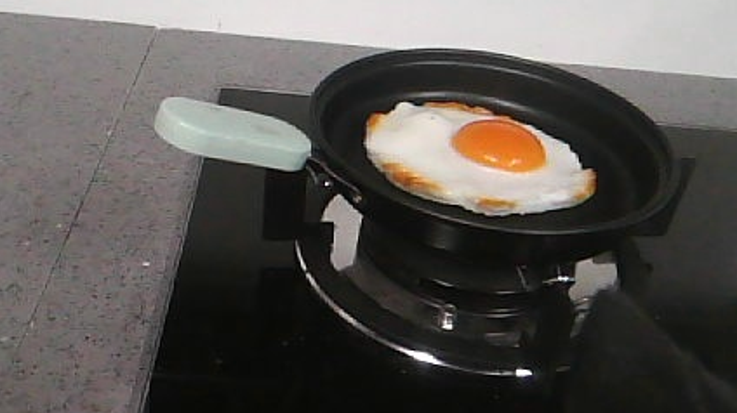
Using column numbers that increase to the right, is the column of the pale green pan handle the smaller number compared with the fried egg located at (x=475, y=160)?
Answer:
yes
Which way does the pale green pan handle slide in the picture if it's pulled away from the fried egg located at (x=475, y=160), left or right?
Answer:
left
